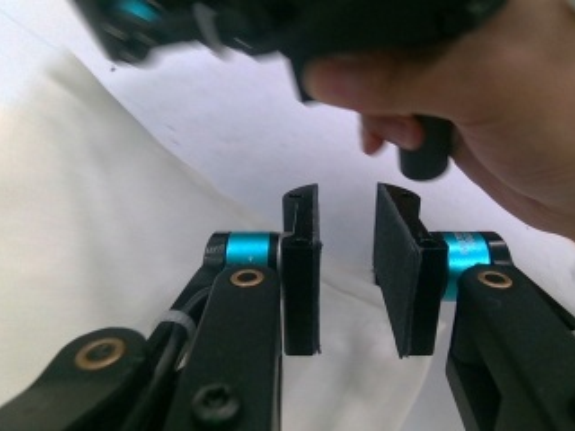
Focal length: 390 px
The real-world distance between the spot at pixel 87,185 and the cloth at 58,243 is approximately 33 mm.
The camera is separated from the cloth at 58,243 by 163 mm.
The depth of the spot at pixel 17,160 is 182 mm.
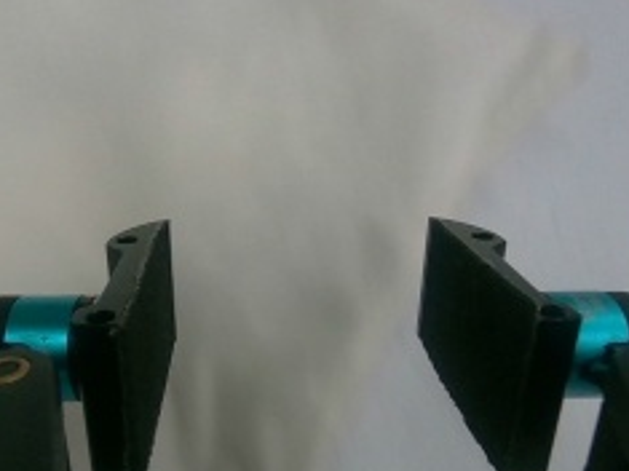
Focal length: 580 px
The real-world distance between the spot at pixel 576,426 and the folded cloth at 76,111 is approximately 167 mm.
The camera is separated from the spot at pixel 306,290 by 161 mm.
The depth of the folded cloth at 76,111 is 169 mm.
